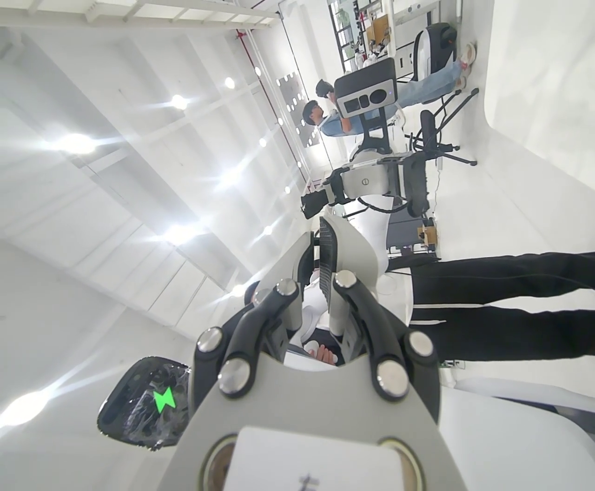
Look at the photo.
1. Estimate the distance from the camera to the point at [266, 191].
6.44 meters
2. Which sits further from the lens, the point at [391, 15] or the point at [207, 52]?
The point at [207, 52]
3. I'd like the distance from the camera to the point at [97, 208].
3.43 meters
